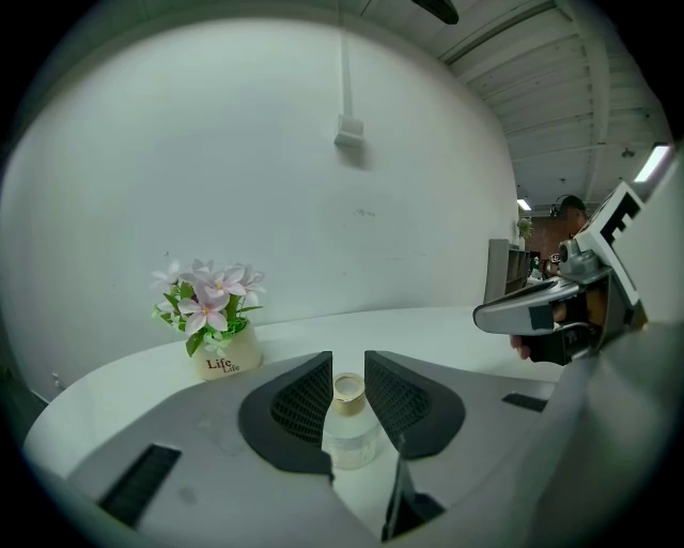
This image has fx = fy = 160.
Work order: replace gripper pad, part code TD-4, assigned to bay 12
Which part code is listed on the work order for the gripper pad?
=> The part code listed is TD-4.
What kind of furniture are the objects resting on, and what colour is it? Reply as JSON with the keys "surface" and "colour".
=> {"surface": "table", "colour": "white"}
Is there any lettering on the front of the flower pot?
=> Yes, there is
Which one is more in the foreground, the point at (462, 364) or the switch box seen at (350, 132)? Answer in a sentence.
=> From the camera's viewpoint, the closer of the point at (462, 364) and the switch box seen at (350, 132) is the point at (462, 364).
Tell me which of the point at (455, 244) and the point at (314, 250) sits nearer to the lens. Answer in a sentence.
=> Of the point at (314, 250) and the point at (455, 244), the one nearer the lens is the point at (314, 250).
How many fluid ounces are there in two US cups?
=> Two US cups hold 16 US fluid ounces.
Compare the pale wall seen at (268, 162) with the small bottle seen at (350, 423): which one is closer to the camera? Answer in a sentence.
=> Comparing the pale wall seen at (268, 162) with the small bottle seen at (350, 423), the nearer to the camera is the small bottle.
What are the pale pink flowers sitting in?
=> A small cream pot
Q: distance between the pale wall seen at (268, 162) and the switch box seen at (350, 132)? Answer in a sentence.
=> Measured point to point, the pale wall seen at (268, 162) and the switch box seen at (350, 132) are 244 mm apart.
